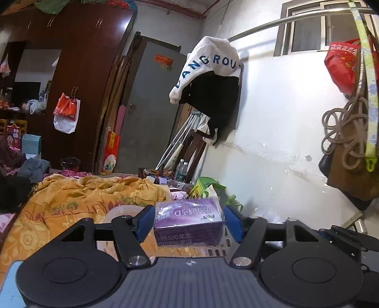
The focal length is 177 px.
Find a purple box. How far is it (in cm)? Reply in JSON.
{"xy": [188, 220], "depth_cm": 12.8}
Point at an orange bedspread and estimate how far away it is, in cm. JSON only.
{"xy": [78, 199], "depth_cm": 80.4}
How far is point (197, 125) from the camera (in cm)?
154.7
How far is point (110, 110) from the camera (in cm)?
214.9
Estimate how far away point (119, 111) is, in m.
2.263
